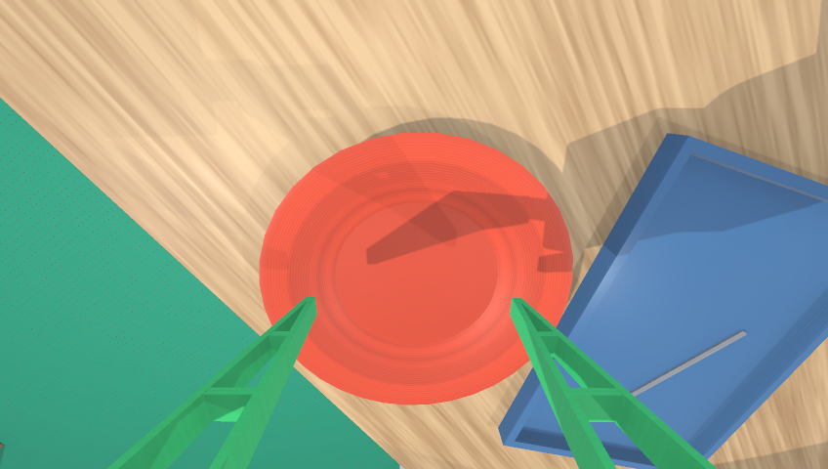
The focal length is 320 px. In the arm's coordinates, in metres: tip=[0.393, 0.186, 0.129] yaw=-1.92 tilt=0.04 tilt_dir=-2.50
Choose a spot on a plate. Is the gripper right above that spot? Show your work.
Plate: pixel (416, 266)
Spot straight below the gripper: (411, 269)
Error right in the image ~ 0.003 m
Error up in the image ~ 0.001 m
Image right, in the arm's axes = (cos(yaw), sin(yaw)) = (cos(-1.92), sin(-1.92)) = (-0.342, -0.940)
Image up, in the arm's axes = (-sin(yaw), cos(yaw)) = (0.940, -0.342)
Move = error right * image right + error up * image up = 0.003 * (-0.342, -0.940) + 0.001 * (0.940, -0.342) = (0.000, -0.003) m
Target = tip + move = (0.393, 0.186) + (0.000, -0.003) = (0.393, 0.183) m
Length of the move = sqrt(0.000**2 + (-0.003)**2) = 0.003 m
Lined up (within 0.02 m)? 0.003 < 0.02, so yes
